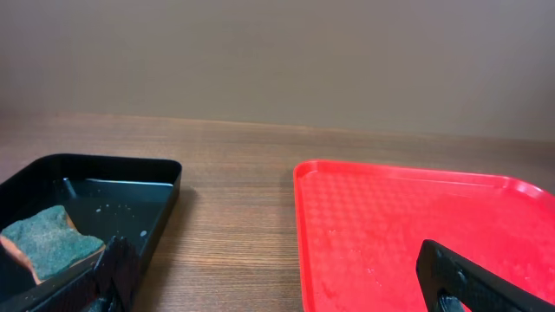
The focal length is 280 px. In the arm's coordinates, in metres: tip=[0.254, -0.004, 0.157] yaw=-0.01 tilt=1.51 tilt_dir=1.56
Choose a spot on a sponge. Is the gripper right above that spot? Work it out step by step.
Sponge: at (43, 242)
Where the gripper would land: below the picture
Gap right in the picture ≈ -0.204 m
Gap up in the picture ≈ 0.118 m
Picture right, in the arm's axes = (cos(yaw), sin(yaw)) = (cos(-0.01), sin(-0.01)) = (1.000, -0.010)
Picture up, in the arm's axes = (-sin(yaw), cos(yaw)) = (0.010, 1.000)
Move = gap right · picture right + gap up · picture up = -0.204 · (1.000, -0.010) + 0.118 · (0.010, 1.000) = (-0.203, 0.120) m
Goal = tip + move = (0.254, -0.004) + (-0.203, 0.120) = (0.051, 0.116) m
Distance to move = √((-0.203)² + 0.120²) = 0.236 m
Lined up (within 0.02 m)? 0.236 ≥ 0.02, so no
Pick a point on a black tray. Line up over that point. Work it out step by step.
Black tray: at (116, 191)
Where the gripper would land: below the picture
Gap right in the picture ≈ -0.200 m
Gap up in the picture ≈ 0.234 m
Picture right, in the arm's axes = (cos(yaw), sin(yaw)) = (cos(-0.01), sin(-0.01)) = (1.000, -0.010)
Picture up, in the arm's axes = (-sin(yaw), cos(yaw)) = (0.010, 1.000)
Move = gap right · picture right + gap up · picture up = -0.200 · (1.000, -0.010) + 0.234 · (0.010, 1.000) = (-0.198, 0.236) m
Goal = tip + move = (0.254, -0.004) + (-0.198, 0.236) = (0.056, 0.232) m
Distance to move = √((-0.198)² + 0.236²) = 0.308 m
Already lined up (within 0.02 m)? 0.308 ≥ 0.02, so no
